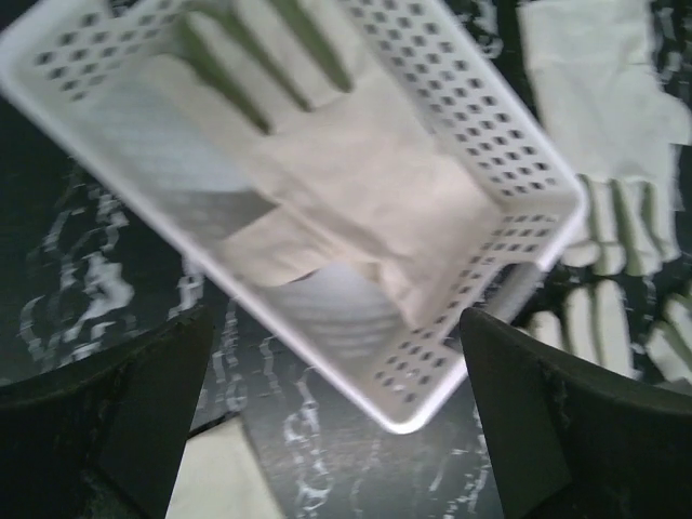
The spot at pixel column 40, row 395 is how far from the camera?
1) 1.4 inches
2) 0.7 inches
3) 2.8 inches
3) 2.8 inches
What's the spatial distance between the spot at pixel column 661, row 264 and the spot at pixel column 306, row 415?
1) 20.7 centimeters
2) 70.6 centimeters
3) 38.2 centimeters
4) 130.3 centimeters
3) 38.2 centimeters
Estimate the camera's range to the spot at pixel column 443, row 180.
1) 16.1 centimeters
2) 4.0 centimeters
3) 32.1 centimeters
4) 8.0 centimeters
3) 32.1 centimeters
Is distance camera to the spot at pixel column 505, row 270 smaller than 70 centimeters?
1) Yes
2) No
1) Yes
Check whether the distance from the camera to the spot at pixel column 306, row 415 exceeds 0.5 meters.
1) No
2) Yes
1) No
